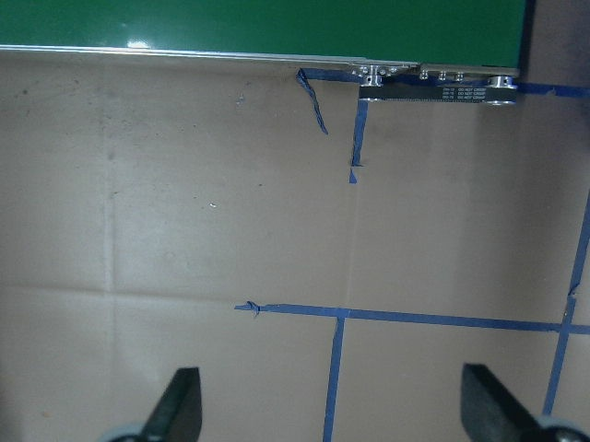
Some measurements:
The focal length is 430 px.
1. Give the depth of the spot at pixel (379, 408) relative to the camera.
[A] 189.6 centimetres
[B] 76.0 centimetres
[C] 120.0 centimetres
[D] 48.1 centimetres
D
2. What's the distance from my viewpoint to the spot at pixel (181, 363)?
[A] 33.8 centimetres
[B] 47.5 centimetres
B
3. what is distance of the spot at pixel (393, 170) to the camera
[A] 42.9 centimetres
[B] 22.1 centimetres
A
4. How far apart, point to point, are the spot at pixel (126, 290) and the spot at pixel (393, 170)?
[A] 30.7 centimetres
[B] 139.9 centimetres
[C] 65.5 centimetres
A
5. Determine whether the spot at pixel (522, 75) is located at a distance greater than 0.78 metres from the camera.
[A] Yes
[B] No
B
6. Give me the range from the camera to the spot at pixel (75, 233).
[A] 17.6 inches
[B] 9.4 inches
A
